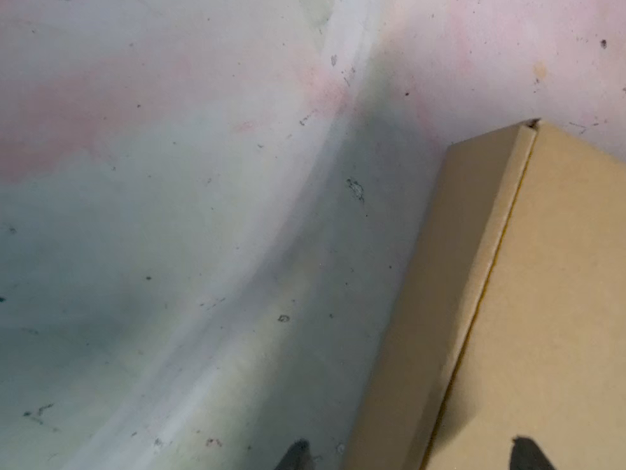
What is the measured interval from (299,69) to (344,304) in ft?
0.253

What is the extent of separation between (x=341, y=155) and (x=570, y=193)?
7.6 centimetres

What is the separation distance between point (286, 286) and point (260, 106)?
57 mm

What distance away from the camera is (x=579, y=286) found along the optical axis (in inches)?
4.07

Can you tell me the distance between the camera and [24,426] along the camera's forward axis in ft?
0.495

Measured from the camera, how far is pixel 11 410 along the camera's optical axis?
0.150 metres

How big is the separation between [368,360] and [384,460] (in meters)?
0.040

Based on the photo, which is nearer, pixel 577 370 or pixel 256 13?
pixel 577 370

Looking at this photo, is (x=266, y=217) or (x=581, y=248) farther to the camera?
(x=266, y=217)

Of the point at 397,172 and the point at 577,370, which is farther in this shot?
the point at 397,172

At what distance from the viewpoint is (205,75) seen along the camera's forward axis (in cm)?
14.5

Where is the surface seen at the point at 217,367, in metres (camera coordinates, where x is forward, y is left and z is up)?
(0.153, 0.029, -0.040)

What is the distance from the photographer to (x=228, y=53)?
14.5 cm

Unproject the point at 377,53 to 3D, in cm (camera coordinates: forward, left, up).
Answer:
(14.7, -2.3, 6.0)

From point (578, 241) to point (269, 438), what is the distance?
0.382 feet

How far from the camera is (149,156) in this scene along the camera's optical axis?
0.481 feet

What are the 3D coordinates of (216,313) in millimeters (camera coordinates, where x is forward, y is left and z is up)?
(151, 29, -23)

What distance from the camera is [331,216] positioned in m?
0.151

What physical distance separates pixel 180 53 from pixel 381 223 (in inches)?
3.23

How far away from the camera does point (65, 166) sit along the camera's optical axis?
146mm

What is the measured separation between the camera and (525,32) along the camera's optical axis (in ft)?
0.491
